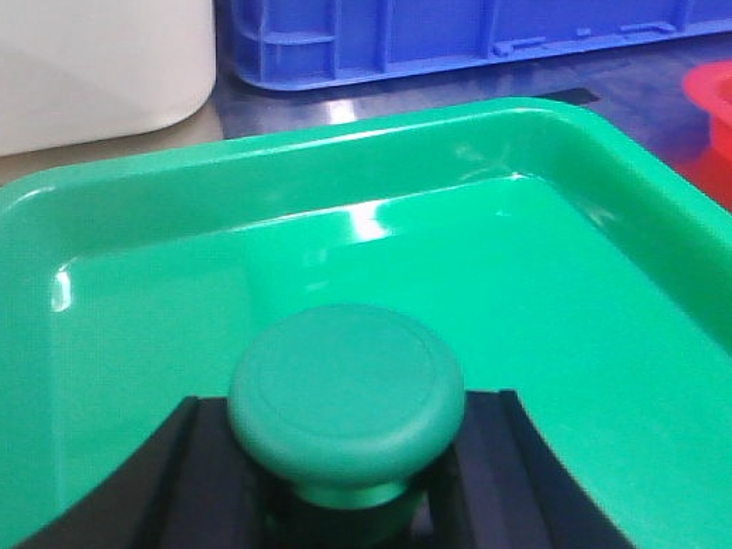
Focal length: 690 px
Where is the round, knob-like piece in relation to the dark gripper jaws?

between the jaws

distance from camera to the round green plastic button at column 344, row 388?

Relative to the camera, the round green plastic button at column 344, row 388 sits at a depth of 0.103 metres.

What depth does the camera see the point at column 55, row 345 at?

The point at column 55, row 345 has a depth from the camera of 0.230 metres.

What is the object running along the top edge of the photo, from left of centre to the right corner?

It is a blue plastic crate or bin.

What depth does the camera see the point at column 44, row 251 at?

The distance between the lens and the point at column 44, row 251 is 0.252 metres.

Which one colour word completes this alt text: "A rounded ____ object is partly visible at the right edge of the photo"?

red

